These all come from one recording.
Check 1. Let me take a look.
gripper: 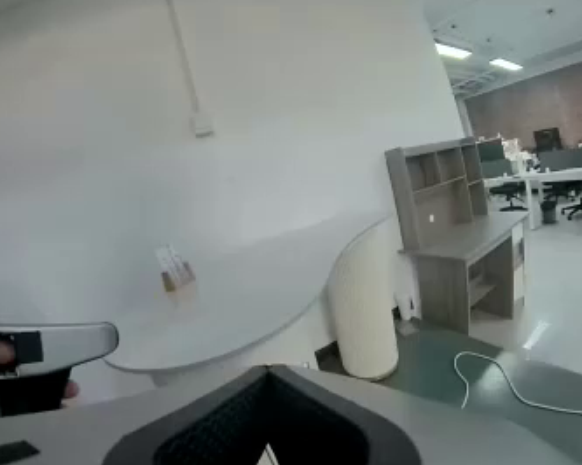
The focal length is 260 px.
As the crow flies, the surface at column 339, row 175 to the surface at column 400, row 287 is 0.8 m.
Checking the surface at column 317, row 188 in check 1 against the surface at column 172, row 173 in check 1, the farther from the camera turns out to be the surface at column 317, row 188 in check 1.
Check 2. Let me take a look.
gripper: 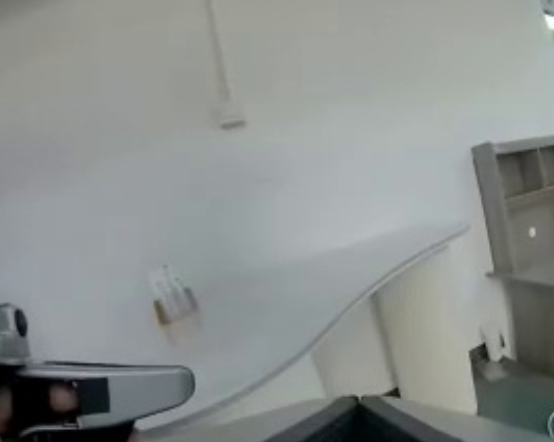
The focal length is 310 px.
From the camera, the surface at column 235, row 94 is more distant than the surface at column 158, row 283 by 0.4 m.
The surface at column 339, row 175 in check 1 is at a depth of 1.4 m.
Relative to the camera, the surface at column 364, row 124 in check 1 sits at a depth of 1.4 m.
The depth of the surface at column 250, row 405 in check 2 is 0.4 m.
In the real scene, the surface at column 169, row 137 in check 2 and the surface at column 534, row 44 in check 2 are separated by 2.0 m, point to point.
